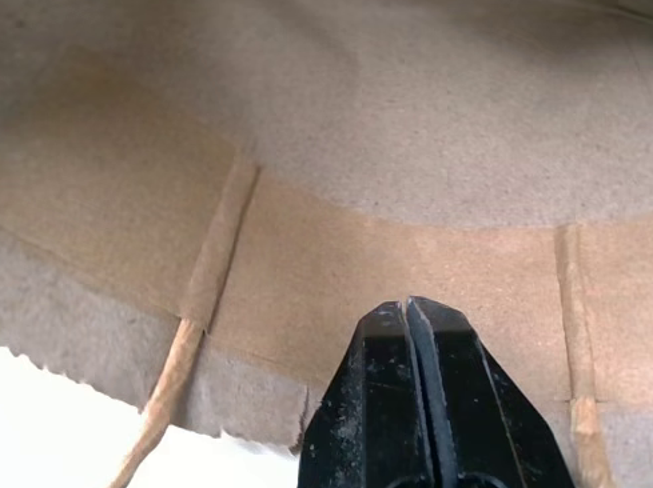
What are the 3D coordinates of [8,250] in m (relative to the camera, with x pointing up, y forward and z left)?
(-0.001, 0.098, 0.058)

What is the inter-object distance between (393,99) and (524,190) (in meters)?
0.043

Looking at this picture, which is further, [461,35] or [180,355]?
[461,35]

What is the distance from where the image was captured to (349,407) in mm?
67

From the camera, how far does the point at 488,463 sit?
5.8 cm

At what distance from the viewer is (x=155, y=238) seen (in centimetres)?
10.7

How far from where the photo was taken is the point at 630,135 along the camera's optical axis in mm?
137

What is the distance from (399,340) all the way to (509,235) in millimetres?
60

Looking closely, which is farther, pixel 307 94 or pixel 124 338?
pixel 307 94

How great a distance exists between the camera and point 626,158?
133mm

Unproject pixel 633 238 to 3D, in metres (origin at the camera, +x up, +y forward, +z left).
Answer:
(0.001, 0.119, -0.072)

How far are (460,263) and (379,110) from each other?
0.158 feet

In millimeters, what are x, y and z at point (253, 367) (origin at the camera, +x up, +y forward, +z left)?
(-23, 96, 13)

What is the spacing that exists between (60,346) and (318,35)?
0.107m

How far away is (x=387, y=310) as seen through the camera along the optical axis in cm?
8.5

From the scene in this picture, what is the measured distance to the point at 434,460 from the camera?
2.43 inches

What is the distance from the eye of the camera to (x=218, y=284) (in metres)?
0.104

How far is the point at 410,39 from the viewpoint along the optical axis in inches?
6.19

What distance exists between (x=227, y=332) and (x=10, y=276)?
0.130 ft

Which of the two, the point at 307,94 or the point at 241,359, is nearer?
the point at 241,359

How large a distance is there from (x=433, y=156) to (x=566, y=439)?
0.244ft
